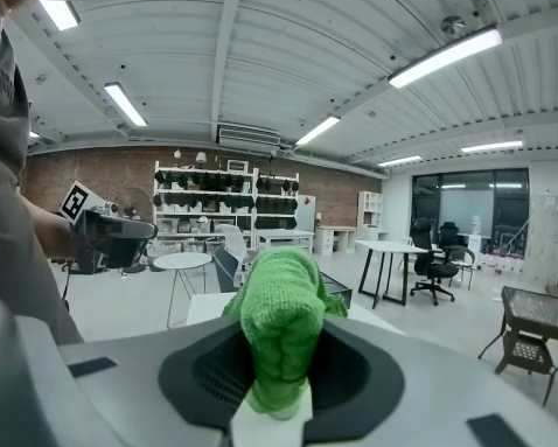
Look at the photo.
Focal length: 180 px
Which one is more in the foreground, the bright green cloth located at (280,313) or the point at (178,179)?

bright green cloth located at (280,313)

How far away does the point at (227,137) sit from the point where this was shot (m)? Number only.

3.36

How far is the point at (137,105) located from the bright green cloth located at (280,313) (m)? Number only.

3.96

